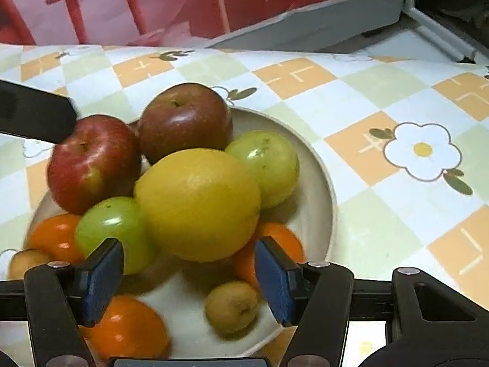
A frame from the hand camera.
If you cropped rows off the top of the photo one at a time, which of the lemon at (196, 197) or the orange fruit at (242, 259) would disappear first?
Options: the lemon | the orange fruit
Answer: the lemon
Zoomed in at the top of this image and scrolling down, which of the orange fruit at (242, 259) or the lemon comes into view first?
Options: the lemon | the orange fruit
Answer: the lemon
